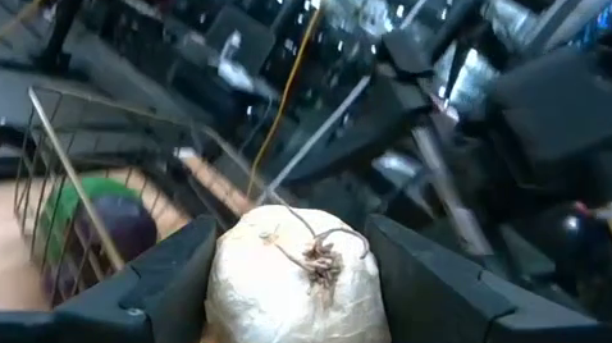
In the wrist camera view, aligning the jaws with the white garlic bulb at column 301, row 297 takes a move of 0.1 centimetres right and 0.3 centimetres down.
